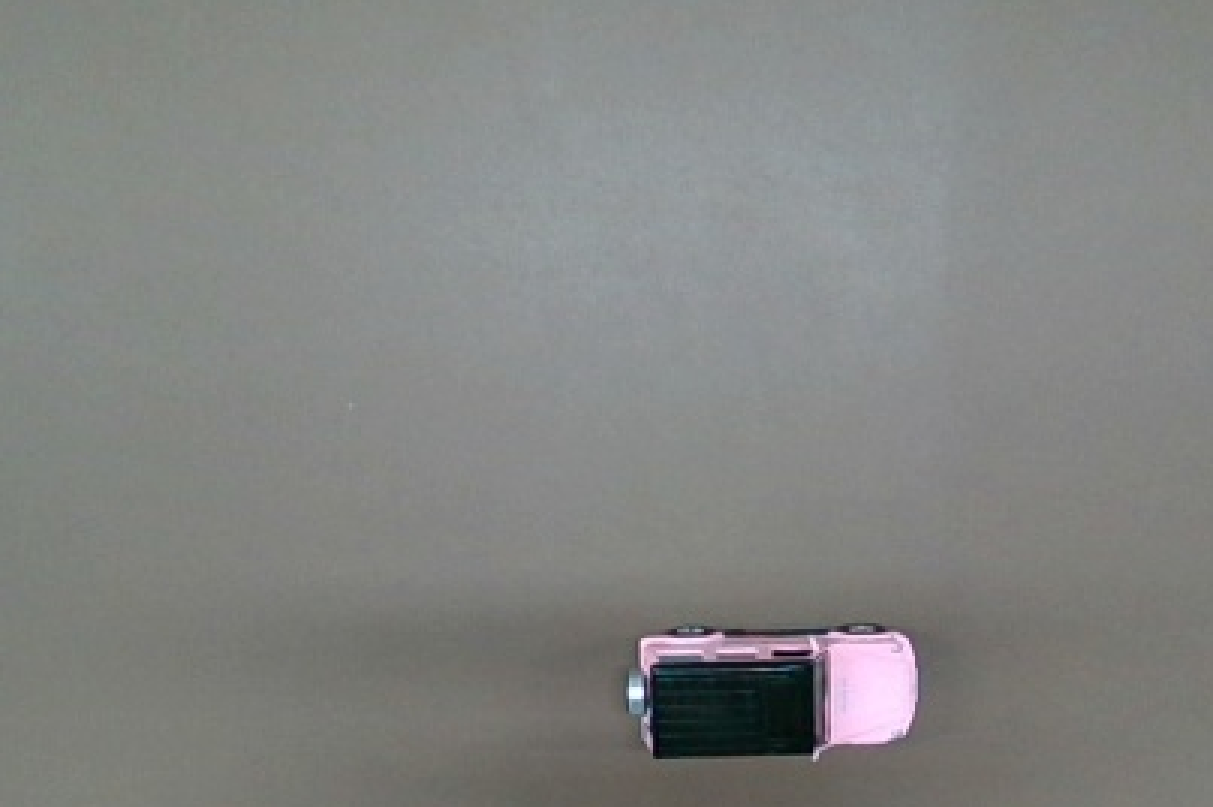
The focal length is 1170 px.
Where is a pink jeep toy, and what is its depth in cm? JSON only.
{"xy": [708, 694], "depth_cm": 50.1}
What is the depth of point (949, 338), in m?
0.533
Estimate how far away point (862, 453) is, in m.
0.539
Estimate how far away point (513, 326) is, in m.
0.529
